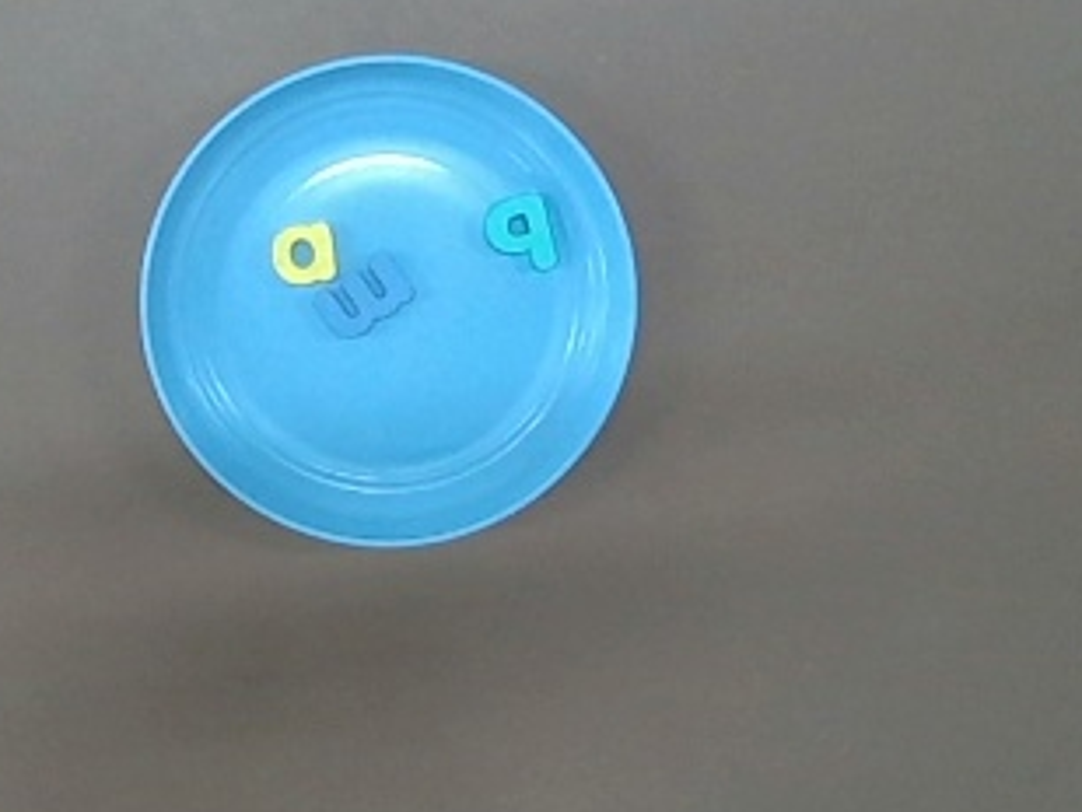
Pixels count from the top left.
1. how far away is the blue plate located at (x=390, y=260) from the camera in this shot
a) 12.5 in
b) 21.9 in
b)
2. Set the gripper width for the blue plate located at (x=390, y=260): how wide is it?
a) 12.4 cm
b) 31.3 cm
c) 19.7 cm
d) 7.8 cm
c)
